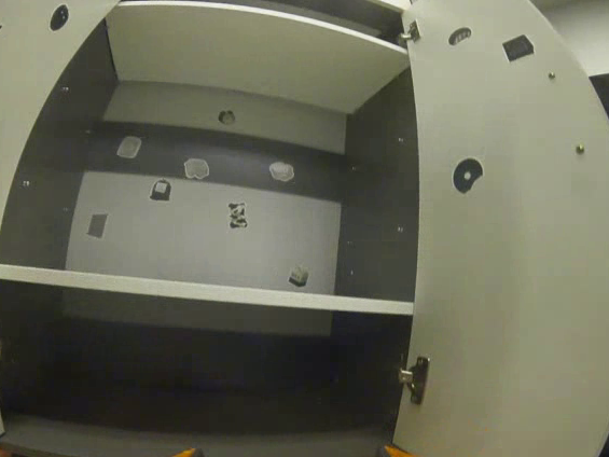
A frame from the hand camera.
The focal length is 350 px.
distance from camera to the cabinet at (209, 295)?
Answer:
30 centimeters
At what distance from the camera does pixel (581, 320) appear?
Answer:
19 centimeters
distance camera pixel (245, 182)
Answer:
63 centimeters
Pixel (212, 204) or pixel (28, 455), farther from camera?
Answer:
Pixel (212, 204)
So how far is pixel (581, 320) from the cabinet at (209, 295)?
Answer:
31 centimeters
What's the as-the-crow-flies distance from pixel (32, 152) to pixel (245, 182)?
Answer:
39 centimeters
